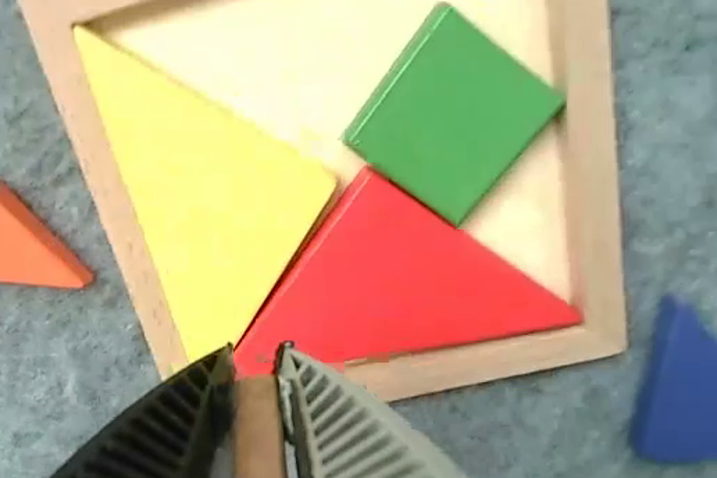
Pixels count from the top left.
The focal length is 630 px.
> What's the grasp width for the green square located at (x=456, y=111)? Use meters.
0.035
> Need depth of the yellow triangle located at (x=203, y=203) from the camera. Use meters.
0.148
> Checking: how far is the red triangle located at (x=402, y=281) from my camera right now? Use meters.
0.155
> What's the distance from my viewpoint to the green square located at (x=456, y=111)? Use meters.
0.139
